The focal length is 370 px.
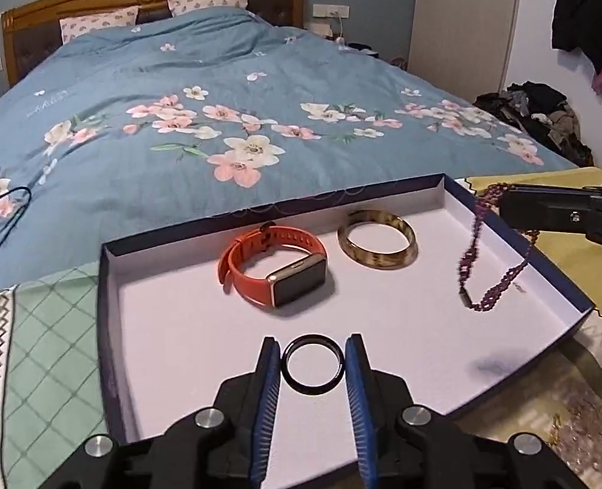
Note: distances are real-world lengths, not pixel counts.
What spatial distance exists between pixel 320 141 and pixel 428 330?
474mm

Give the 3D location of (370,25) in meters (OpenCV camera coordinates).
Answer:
(0.477, -1.540, 2.236)

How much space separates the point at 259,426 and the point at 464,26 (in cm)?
247.7

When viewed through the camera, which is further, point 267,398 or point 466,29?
point 466,29

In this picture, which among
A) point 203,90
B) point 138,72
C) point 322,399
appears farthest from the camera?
point 138,72

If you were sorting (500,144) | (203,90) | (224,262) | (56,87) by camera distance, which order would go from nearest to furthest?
(224,262) → (500,144) → (203,90) → (56,87)

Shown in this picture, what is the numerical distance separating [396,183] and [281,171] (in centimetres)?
23.1

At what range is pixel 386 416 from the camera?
8.1 cm

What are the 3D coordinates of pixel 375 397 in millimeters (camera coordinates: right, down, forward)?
(19, 39, 87)

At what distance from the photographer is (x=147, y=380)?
7.41 inches

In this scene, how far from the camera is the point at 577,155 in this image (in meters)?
1.287

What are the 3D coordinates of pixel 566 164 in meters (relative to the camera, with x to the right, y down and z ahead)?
(0.609, -0.189, 0.678)

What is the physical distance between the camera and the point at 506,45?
1.608 metres

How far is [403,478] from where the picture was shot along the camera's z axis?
6.4 cm

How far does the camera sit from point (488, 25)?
5.487 feet

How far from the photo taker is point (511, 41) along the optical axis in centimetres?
157.9

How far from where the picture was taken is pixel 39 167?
0.566 metres

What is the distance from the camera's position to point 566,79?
1330mm

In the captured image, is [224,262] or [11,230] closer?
[224,262]

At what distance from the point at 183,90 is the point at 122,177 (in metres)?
0.437

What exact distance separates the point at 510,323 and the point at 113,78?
3.514 feet

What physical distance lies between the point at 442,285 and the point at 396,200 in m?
0.095

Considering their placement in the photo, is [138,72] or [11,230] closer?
[11,230]
